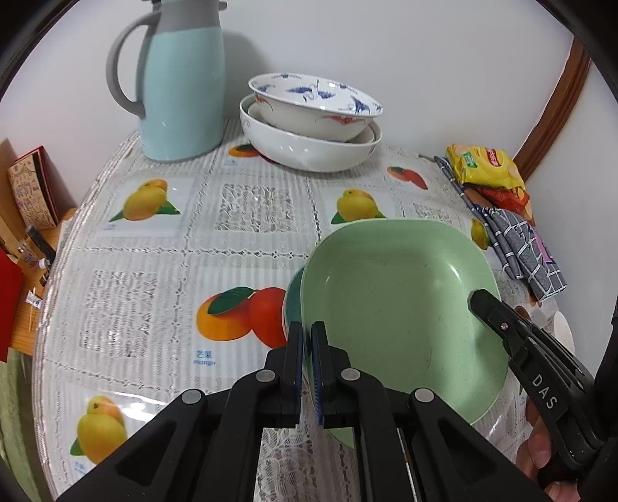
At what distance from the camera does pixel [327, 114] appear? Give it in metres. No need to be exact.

about 0.21 m

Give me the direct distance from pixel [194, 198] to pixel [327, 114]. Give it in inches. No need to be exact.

about 7 in

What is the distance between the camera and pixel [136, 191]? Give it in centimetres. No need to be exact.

about 22 cm

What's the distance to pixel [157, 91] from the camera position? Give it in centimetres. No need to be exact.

about 17 cm

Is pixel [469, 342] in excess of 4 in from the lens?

yes

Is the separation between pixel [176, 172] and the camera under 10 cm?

no

